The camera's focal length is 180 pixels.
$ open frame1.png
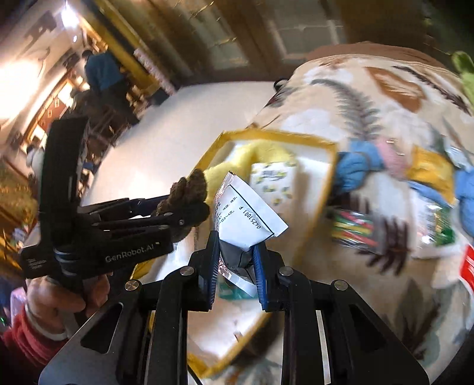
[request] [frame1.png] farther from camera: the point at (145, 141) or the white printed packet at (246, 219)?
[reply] point at (145, 141)
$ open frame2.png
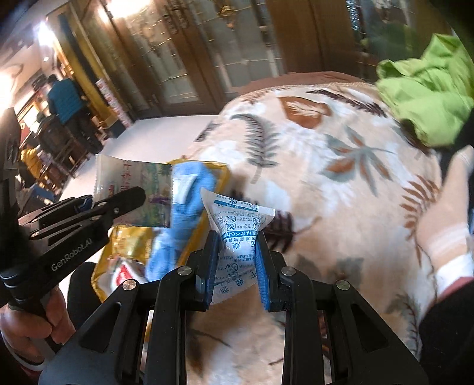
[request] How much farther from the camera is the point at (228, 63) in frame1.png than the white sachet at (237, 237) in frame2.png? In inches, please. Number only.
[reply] 46.0
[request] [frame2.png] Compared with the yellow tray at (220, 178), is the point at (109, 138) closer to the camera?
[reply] no
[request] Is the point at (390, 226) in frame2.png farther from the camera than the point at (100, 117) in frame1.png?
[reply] no
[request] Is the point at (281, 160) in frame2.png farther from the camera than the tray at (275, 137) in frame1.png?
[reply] yes
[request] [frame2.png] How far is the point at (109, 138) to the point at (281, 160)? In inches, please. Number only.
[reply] 115.3
